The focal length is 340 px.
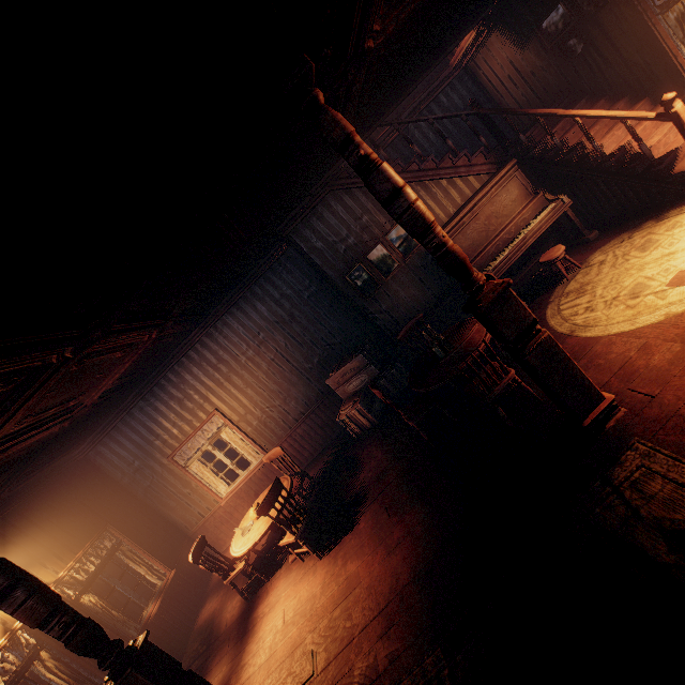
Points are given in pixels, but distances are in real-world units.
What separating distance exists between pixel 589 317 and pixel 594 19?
182 inches

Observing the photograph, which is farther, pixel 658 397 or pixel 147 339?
pixel 147 339

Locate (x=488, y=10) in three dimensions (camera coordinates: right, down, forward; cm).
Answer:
(251, -571, 589)

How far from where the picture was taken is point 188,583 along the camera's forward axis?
22.9 ft

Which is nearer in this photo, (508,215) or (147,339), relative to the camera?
(147,339)

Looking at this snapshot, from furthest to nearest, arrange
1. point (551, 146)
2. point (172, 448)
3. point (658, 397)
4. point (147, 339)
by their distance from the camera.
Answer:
1. point (172, 448)
2. point (551, 146)
3. point (147, 339)
4. point (658, 397)

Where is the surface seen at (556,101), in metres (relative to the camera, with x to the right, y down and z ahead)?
(4.05, -4.57, 6.49)

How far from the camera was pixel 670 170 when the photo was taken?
468cm

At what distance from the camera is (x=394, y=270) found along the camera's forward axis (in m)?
6.50

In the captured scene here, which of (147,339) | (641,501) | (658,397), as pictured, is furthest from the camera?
(147,339)

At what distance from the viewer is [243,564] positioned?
17.7ft

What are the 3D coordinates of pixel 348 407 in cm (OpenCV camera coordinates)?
(12, 132, 696)

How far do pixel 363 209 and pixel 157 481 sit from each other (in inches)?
290

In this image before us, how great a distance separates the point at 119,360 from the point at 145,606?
461 cm

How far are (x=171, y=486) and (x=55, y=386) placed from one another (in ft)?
16.8

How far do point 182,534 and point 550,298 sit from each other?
354 inches

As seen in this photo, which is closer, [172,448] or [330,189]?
[330,189]

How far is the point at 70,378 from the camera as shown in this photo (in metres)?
3.77

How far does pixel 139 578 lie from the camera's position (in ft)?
20.8

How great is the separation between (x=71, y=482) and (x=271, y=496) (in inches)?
191

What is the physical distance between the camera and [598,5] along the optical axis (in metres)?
4.95

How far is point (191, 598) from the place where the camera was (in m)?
6.75

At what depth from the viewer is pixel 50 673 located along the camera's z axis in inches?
175
